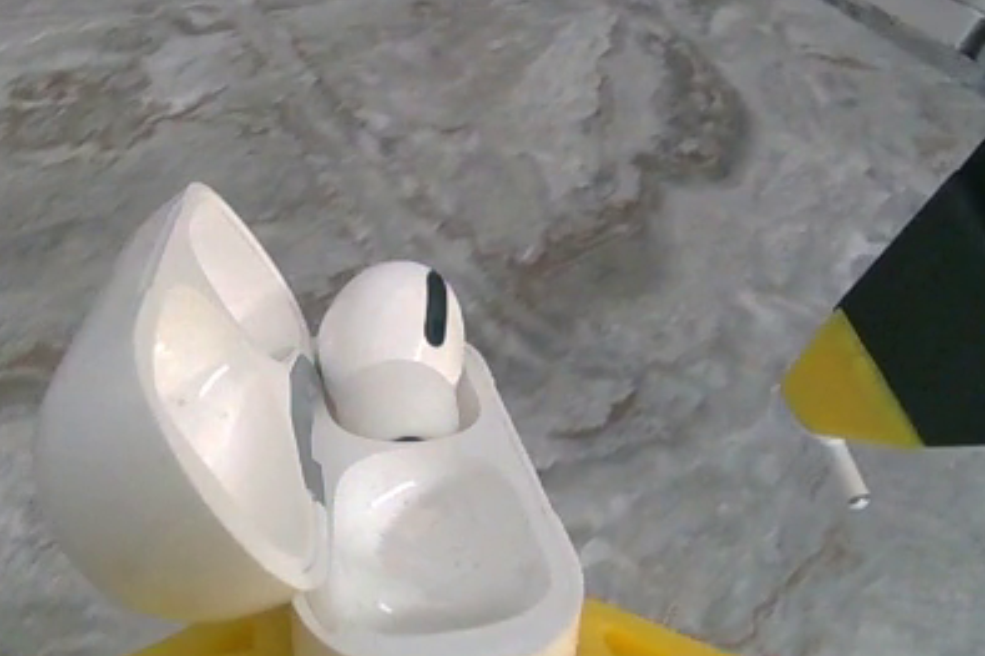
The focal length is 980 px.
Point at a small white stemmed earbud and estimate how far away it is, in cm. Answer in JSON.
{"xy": [392, 330], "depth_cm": 9.2}
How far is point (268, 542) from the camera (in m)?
0.062
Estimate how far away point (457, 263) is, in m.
0.341
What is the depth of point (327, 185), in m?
0.347
